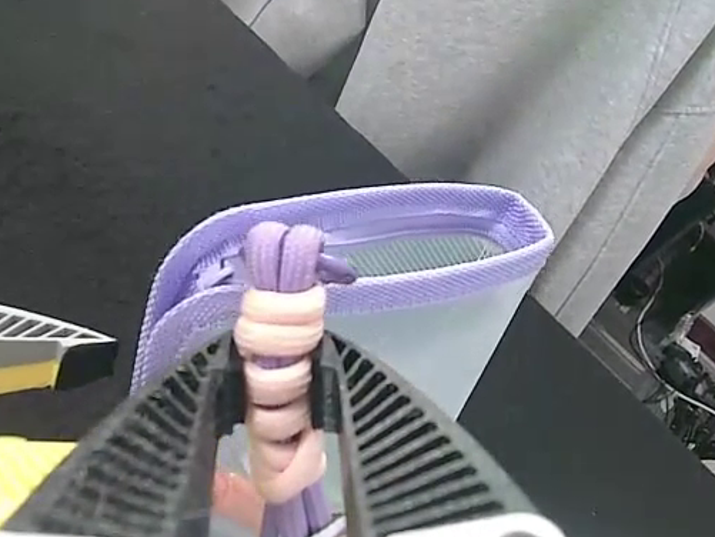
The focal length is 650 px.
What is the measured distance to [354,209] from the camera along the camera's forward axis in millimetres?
175

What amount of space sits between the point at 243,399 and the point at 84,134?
33.3 cm

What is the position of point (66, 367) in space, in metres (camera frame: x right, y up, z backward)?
(-0.086, -0.029, -0.188)

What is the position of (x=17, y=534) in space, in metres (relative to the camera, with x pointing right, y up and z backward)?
(-0.040, -0.031, -0.075)

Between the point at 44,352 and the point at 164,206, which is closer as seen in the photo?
the point at 44,352

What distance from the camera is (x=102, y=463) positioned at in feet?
0.293

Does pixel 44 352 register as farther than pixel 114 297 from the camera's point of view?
No

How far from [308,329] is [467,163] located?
17.84 inches

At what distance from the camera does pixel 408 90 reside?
0.536 meters

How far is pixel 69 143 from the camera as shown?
1.283 feet

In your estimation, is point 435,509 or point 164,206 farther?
point 164,206

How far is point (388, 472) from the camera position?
0.307 feet

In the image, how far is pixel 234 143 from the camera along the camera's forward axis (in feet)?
1.473

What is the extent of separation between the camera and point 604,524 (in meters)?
0.392

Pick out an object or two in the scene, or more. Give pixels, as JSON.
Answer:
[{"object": "pull cord", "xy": [279, 330]}]

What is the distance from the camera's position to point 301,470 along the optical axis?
0.431 ft

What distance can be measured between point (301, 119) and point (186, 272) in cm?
35.1

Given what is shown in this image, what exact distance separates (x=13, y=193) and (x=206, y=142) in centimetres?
13.1
